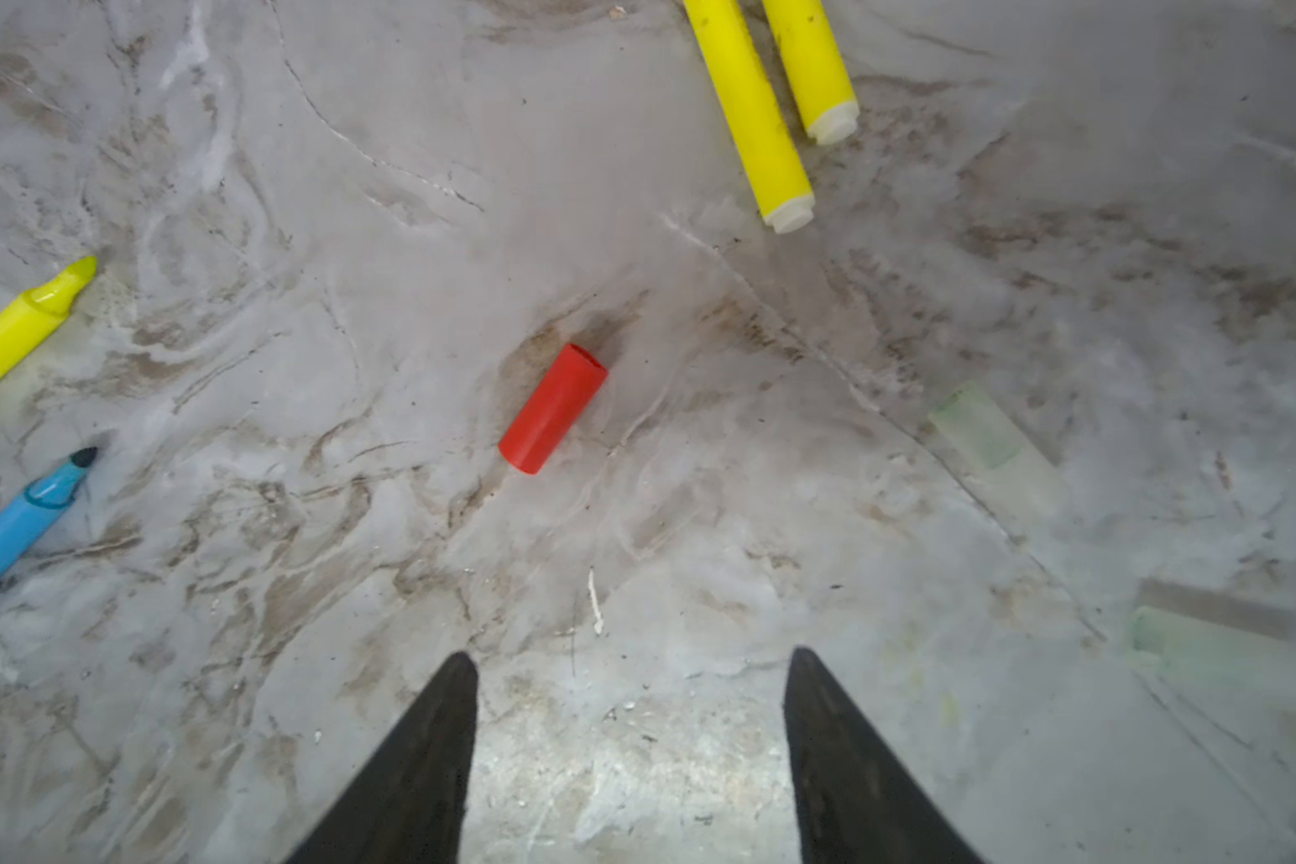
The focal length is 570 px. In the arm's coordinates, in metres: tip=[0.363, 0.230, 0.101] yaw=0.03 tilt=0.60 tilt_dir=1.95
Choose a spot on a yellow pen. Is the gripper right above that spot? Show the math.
Yellow pen: pixel (36, 312)
Going straight down, the gripper lands at: (687, 558)
Offset right in the picture ≈ -0.248 m
Offset up in the picture ≈ 0.079 m
Picture right, in the arm's axes = (cos(yaw), sin(yaw)) = (cos(0.03), sin(0.03)) = (1.000, 0.030)
Picture up, in the arm's axes = (-sin(yaw), cos(yaw)) = (-0.030, 1.000)
Move = offset right × picture right + offset up × picture up = -0.248 × (1.000, 0.030) + 0.079 × (-0.030, 1.000) = (-0.250, 0.072) m
New position = tip + move = (0.363, 0.230) + (-0.250, 0.072) = (0.113, 0.302) m
Length of the move = √((-0.250)² + 0.072²) = 0.260 m
Lined up (within 0.02 m)? 0.260 ≥ 0.02, so no
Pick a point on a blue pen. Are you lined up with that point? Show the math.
Blue pen: pixel (36, 508)
Going straight down, the gripper lands at: (687, 558)
Offset right in the picture ≈ -0.242 m
Offset up in the picture ≈ 0.010 m
Picture right, in the arm's axes = (cos(yaw), sin(yaw)) = (cos(0.03), sin(0.03)) = (1.000, 0.030)
Picture up, in the arm's axes = (-sin(yaw), cos(yaw)) = (-0.030, 1.000)
Move = offset right × picture right + offset up × picture up = -0.242 × (1.000, 0.030) + 0.010 × (-0.030, 1.000) = (-0.242, 0.003) m
New position = tip + move = (0.363, 0.230) + (-0.242, 0.003) = (0.121, 0.233) m
Length of the move = √((-0.242)² + 0.003²) = 0.242 m
Lined up (within 0.02 m)? 0.242 ≥ 0.02, so no
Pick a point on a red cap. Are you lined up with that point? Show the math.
Red cap: pixel (573, 379)
Going straight down, the gripper lands at: (687, 558)
Offset right in the picture ≈ -0.031 m
Offset up in the picture ≈ 0.052 m
Picture right, in the arm's axes = (cos(yaw), sin(yaw)) = (cos(0.03), sin(0.03)) = (1.000, 0.030)
Picture up, in the arm's axes = (-sin(yaw), cos(yaw)) = (-0.030, 1.000)
Move = offset right × picture right + offset up × picture up = -0.031 × (1.000, 0.030) + 0.052 × (-0.030, 1.000) = (-0.033, 0.051) m
New position = tip + move = (0.363, 0.230) + (-0.033, 0.051) = (0.330, 0.281) m
Length of the move = √((-0.033)² + 0.051²) = 0.061 m
Lined up (within 0.02 m)? 0.061 ≥ 0.02, so no
